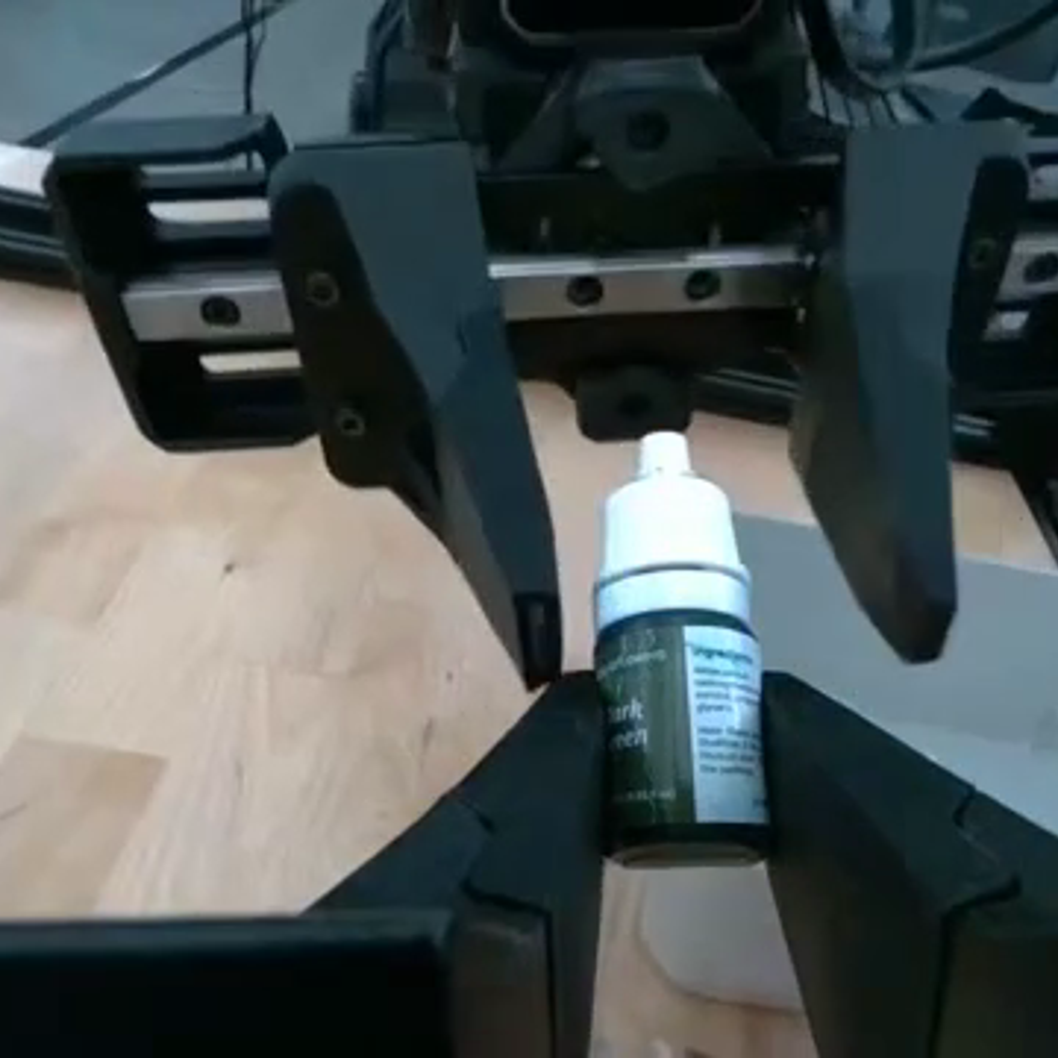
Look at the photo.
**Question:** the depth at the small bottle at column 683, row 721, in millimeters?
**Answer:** 96 millimeters.

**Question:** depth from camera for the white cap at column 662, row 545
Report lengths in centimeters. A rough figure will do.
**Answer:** 11 centimeters.

